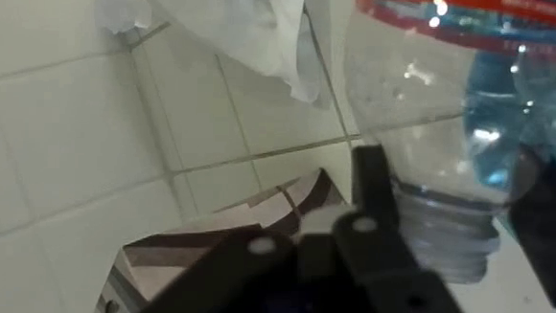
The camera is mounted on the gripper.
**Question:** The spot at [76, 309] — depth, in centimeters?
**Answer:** The depth is 54.3cm.

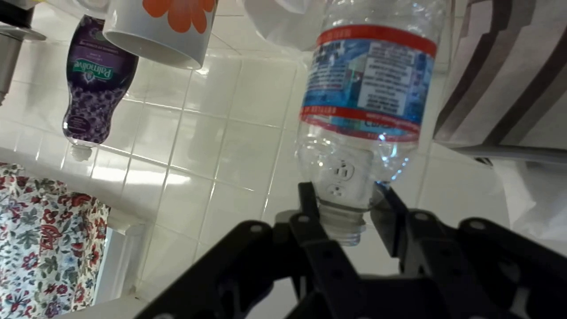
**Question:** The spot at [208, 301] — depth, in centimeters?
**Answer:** The depth is 8.5cm.

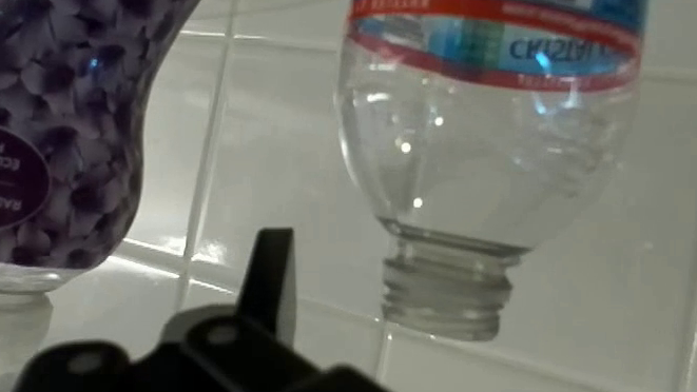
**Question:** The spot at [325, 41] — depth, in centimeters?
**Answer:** The depth is 34.2cm.

